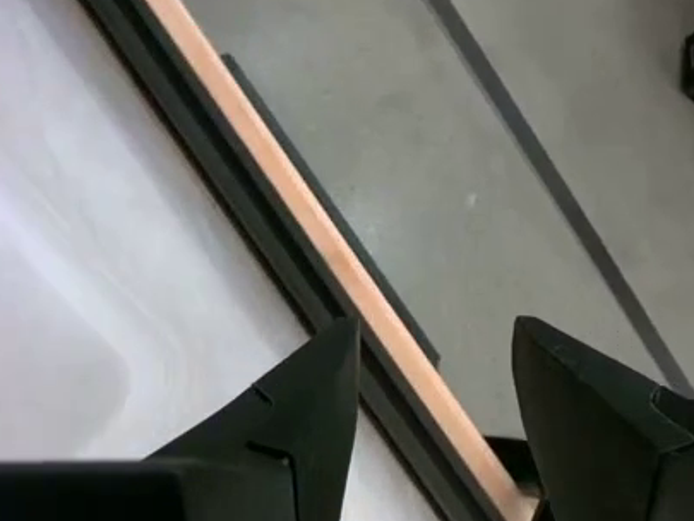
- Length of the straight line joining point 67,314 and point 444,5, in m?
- 1.56 m
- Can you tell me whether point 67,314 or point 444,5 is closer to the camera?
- Point 67,314
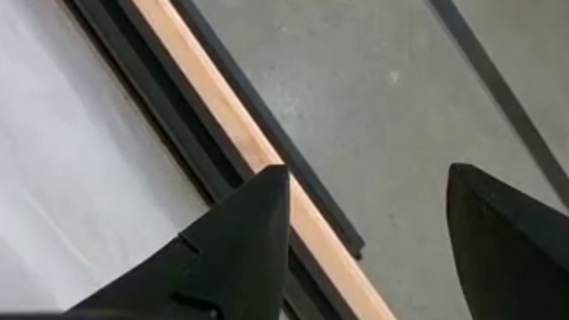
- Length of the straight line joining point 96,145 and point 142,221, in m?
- 0.04 m
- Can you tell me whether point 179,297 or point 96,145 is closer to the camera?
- Point 179,297
